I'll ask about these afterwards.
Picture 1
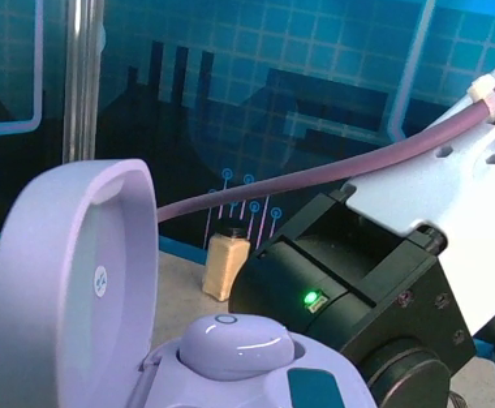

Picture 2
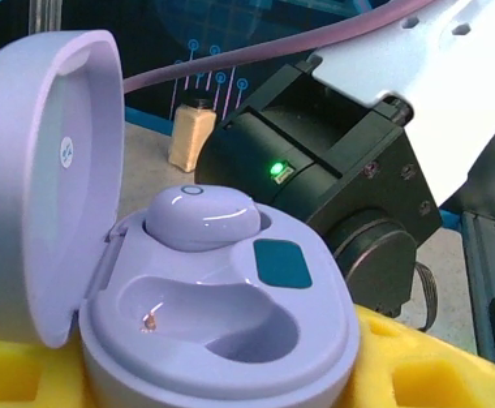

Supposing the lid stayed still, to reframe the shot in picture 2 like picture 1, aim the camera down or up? Up.
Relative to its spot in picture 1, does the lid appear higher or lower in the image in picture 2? Higher.
